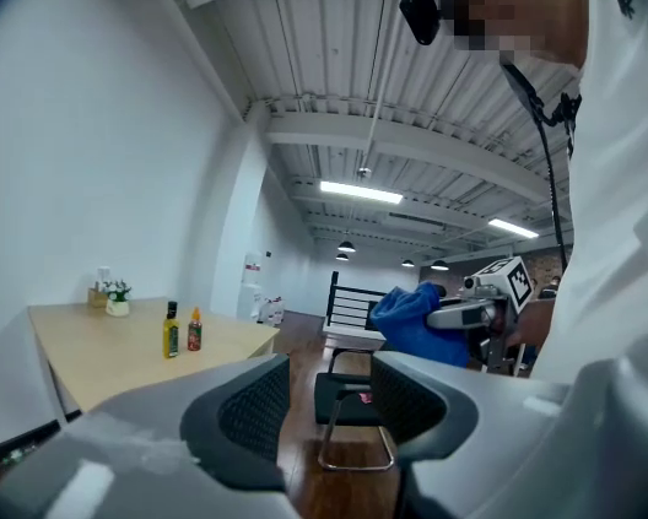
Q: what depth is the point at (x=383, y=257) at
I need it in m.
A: 4.82 metres
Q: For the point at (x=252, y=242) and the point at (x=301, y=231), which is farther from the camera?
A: the point at (x=301, y=231)
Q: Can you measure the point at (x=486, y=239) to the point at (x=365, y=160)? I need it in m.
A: 4.41 metres
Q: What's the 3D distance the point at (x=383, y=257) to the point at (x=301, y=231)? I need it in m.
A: 2.31 metres
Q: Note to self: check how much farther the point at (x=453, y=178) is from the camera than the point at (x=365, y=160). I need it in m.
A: 0.48 metres
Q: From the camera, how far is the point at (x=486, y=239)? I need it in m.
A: 4.04 metres
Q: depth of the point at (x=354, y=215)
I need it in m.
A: 4.51 metres
